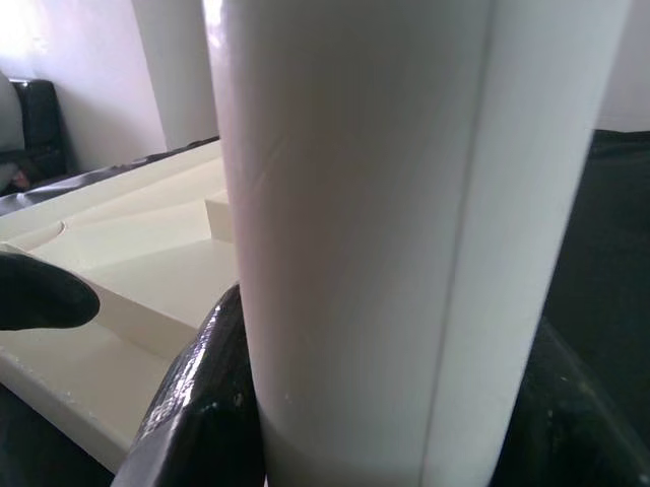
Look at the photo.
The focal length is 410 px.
Along the camera's viewing axis, pixel column 342, row 123 is 0.044 meters out.
Along the camera's viewing axis, pixel column 407, row 428 is 0.052 meters out.
Along the camera's viewing axis, pixel column 353, row 39 is 0.041 meters out.
Along the camera's viewing axis, pixel column 501, row 397 is 0.054 meters out.
Along the camera's viewing axis, pixel column 559, row 92 is 0.043 meters out.
Along the camera's viewing axis, pixel column 398, row 119 is 0.043 meters out.
The camera depth at pixel column 314, row 181 is 0.048 meters.
